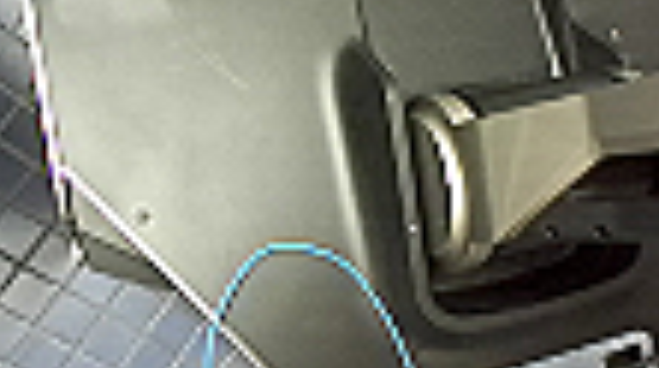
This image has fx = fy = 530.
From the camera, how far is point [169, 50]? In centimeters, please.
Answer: 37.4 cm
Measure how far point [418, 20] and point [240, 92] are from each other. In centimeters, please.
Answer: 17.1 cm
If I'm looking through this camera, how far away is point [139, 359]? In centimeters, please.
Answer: 63.4 cm
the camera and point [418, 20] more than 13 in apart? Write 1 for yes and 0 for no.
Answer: 1
